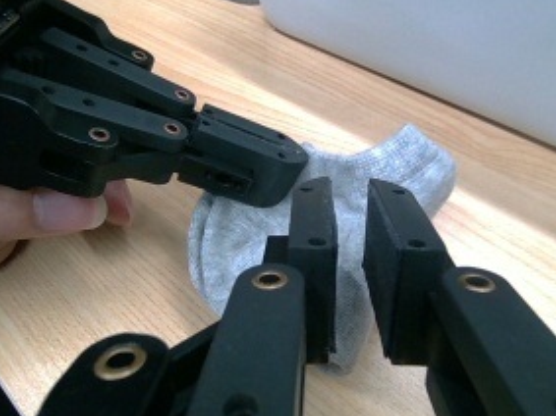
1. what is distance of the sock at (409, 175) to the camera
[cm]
12.6
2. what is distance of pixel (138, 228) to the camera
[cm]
18.5
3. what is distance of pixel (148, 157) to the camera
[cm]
13.2
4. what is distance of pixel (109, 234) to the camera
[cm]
18.5
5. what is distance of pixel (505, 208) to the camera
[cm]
16.4
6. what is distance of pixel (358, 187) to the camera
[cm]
13.6
